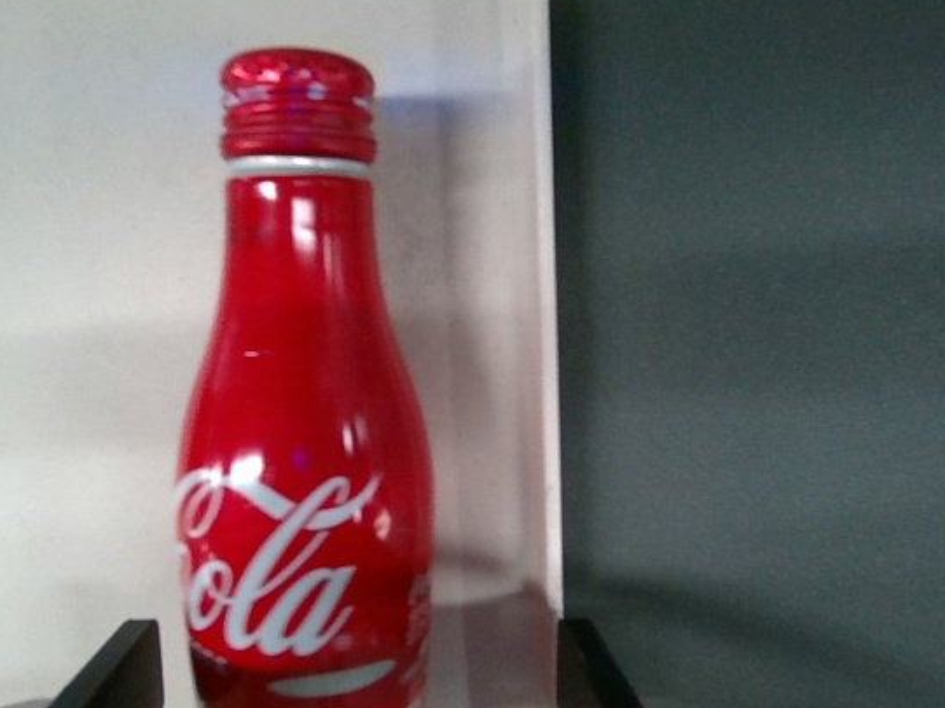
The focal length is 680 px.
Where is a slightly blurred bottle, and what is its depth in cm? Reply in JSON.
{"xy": [303, 488], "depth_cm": 11.8}
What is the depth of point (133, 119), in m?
0.161
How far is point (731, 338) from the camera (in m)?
0.146
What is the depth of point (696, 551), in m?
0.156
